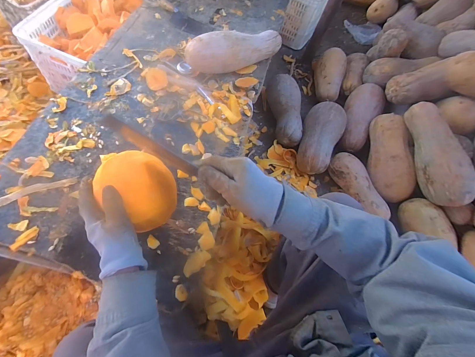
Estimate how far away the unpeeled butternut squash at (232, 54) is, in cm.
80.3
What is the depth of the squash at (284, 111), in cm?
110.2
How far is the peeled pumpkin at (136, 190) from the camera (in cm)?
42.1
